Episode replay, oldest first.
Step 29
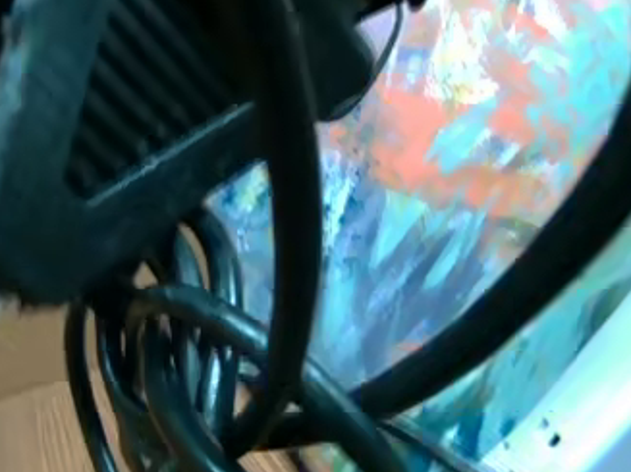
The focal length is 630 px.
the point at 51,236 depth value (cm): 8
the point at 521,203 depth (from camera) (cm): 110
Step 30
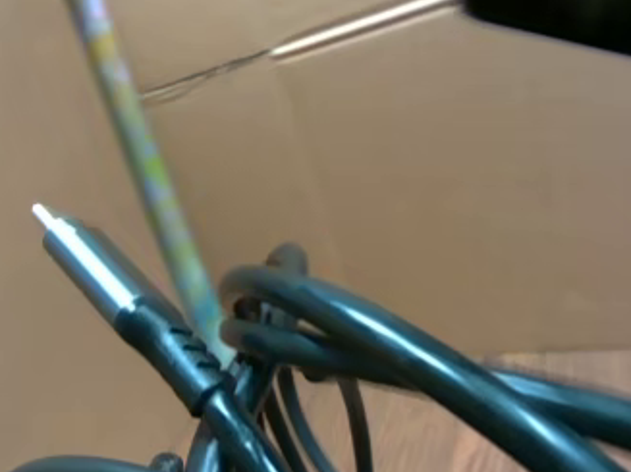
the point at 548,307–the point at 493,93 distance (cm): 26
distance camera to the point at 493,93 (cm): 70
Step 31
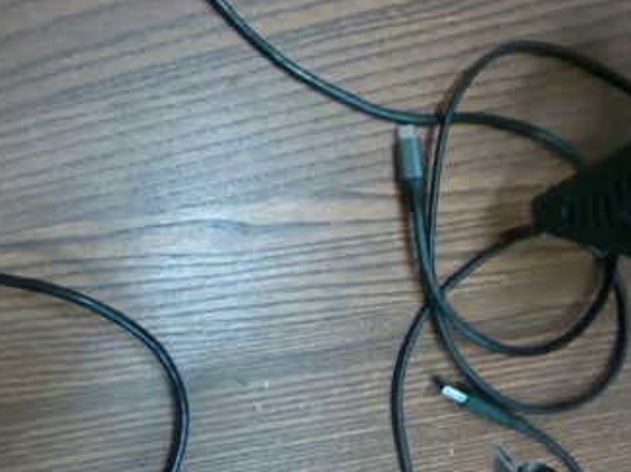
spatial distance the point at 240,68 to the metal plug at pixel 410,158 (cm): 9
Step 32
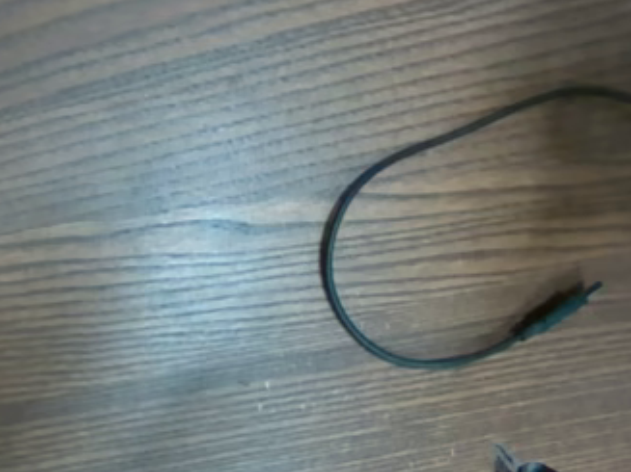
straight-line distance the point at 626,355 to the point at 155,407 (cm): 24
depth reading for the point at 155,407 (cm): 27
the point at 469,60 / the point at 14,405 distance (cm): 28
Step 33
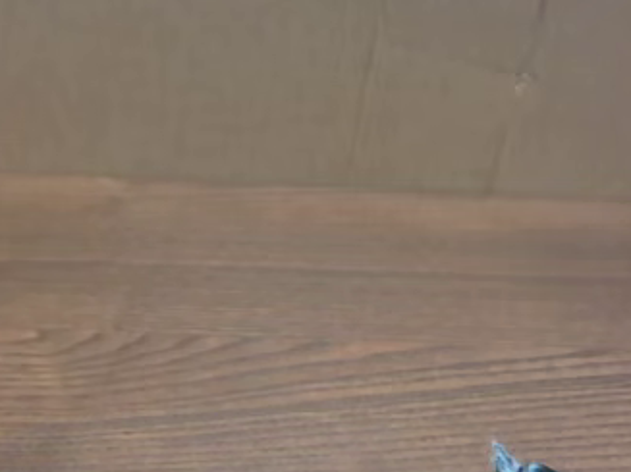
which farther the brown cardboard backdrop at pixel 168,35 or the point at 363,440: brown cardboard backdrop at pixel 168,35
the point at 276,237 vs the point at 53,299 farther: point at 276,237
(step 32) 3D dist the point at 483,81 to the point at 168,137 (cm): 16
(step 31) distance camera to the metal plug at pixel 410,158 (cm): 32
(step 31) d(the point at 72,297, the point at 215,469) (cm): 10
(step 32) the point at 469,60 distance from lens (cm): 34
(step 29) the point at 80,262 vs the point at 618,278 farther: point at 618,278
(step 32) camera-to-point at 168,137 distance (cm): 29
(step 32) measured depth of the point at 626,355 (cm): 35
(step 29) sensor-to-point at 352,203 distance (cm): 93
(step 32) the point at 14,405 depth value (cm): 25
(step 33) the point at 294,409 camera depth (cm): 35
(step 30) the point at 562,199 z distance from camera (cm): 72
